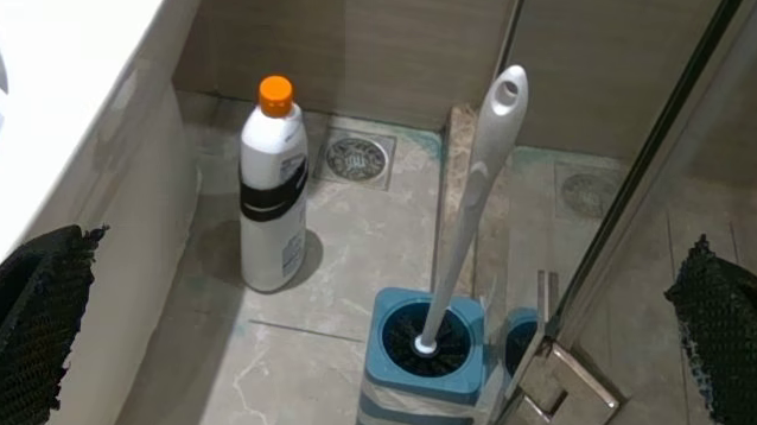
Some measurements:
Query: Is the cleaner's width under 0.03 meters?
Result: no
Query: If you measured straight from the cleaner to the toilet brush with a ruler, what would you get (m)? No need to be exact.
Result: Best guess: 0.29 meters.
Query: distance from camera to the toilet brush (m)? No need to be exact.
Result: I'd say 0.50 meters.
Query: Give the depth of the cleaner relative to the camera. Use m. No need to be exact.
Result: The cleaner sits about 0.75 meters away.
